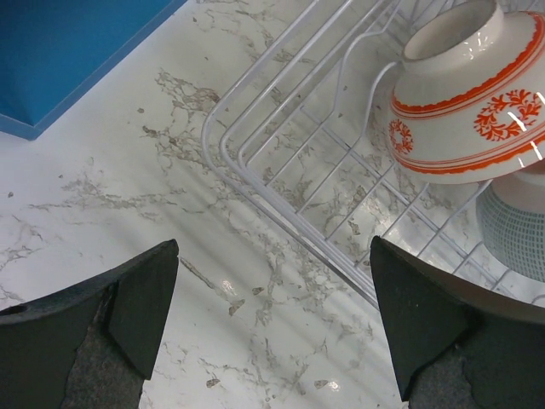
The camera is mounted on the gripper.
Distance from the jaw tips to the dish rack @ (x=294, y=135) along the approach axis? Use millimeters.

133mm

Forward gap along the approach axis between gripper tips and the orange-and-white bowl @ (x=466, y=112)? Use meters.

0.056m

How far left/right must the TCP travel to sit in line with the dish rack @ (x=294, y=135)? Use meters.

0.015m to the right

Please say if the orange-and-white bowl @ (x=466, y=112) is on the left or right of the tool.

right

